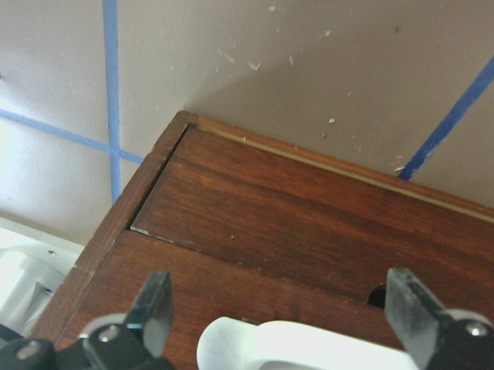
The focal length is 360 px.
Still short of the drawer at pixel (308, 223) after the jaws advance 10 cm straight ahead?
no

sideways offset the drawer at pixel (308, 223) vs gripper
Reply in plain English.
To be in line with the drawer at pixel (308, 223), the fingertips should slide 0.9 in right.

